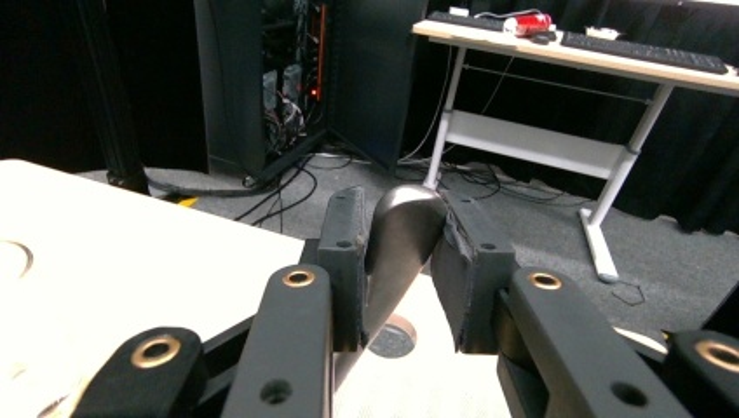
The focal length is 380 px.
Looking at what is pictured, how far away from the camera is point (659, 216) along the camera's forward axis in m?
1.833

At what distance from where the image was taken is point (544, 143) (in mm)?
1571

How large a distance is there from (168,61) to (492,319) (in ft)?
4.689

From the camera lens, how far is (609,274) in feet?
4.562

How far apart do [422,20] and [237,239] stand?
1144 millimetres

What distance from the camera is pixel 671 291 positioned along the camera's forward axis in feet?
4.588

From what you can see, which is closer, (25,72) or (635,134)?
(25,72)

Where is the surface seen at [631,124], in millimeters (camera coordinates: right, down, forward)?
(1107, -355, 1578)

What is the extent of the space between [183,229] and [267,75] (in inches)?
50.72

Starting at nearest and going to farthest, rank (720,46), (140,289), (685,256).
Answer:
1. (140,289)
2. (720,46)
3. (685,256)

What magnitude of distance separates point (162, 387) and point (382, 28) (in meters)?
1.599

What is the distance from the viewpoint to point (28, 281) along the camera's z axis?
210 millimetres

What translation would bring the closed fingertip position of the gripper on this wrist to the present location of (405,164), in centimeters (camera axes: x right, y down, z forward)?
(18.0, -23.4, 183.3)

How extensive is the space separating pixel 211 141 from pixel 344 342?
1.582m

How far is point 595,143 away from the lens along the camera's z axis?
4.994ft

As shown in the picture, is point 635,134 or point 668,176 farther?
point 668,176

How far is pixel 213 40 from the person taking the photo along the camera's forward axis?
4.147 ft

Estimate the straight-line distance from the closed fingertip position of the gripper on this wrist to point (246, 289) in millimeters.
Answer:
279

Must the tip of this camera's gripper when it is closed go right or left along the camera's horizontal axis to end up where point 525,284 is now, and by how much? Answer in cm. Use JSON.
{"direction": "right", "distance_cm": 2.0}

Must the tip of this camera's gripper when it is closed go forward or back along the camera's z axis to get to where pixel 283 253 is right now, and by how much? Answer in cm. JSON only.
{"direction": "forward", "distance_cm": 28.8}

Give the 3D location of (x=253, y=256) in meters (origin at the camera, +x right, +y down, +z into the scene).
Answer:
(-0.119, 0.050, 0.391)

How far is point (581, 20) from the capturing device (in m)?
1.487

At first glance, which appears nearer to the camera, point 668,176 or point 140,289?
point 140,289

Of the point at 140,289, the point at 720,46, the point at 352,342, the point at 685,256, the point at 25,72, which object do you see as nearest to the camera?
the point at 352,342

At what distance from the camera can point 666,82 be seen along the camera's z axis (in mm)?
1028

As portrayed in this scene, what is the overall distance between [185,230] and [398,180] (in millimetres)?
1476

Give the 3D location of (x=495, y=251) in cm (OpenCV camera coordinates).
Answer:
(2.5, 0.8, 7.5)
